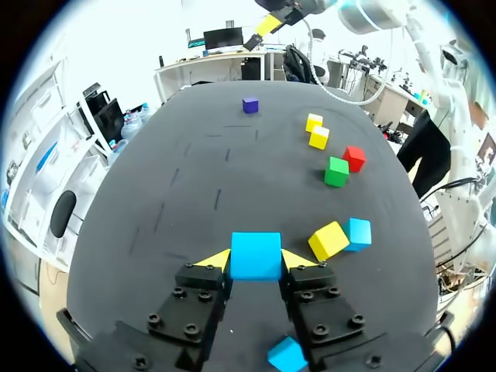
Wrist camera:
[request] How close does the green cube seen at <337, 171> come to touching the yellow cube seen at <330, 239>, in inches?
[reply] 3.2 inches
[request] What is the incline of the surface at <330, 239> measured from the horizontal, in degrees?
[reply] 1°
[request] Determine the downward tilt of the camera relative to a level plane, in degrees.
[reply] 53°
